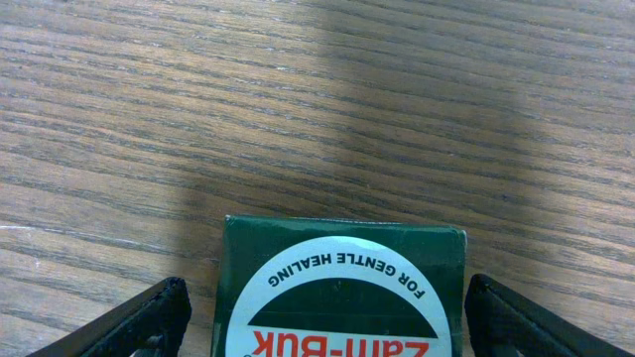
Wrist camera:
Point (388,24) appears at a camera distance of 11.9 centimetres.
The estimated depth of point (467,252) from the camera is 10.8 centimetres.
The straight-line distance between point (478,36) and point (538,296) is 9.4 centimetres.
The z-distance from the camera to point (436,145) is 11.3 centimetres.
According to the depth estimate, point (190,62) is 11.8 centimetres from the camera.
